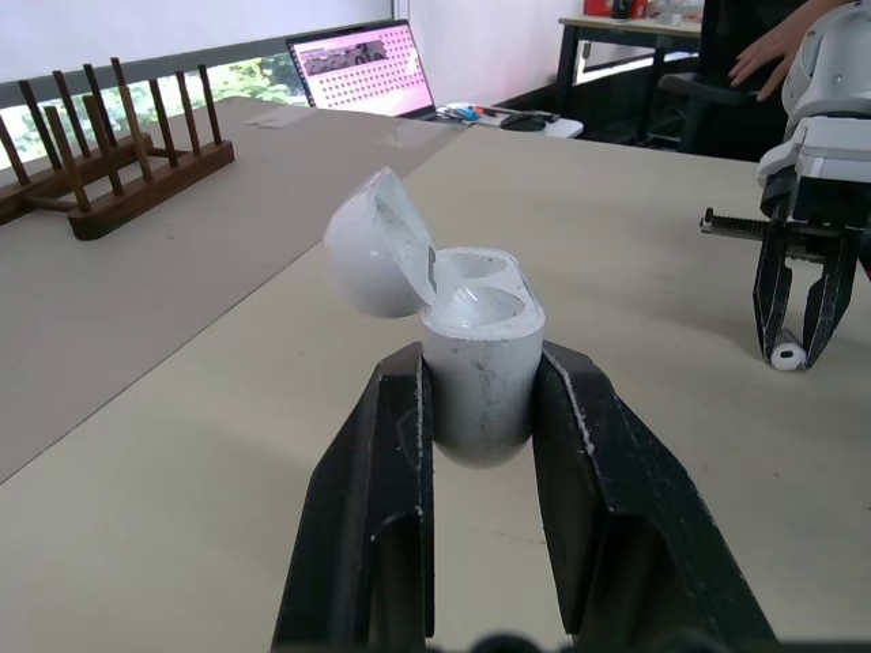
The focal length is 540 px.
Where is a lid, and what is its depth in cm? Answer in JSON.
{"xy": [376, 241], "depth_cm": 8.0}
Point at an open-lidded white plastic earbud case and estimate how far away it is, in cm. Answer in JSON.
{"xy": [472, 299], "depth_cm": 9.1}
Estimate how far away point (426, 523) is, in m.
0.061
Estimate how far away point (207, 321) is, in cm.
31.6
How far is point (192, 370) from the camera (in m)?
0.280
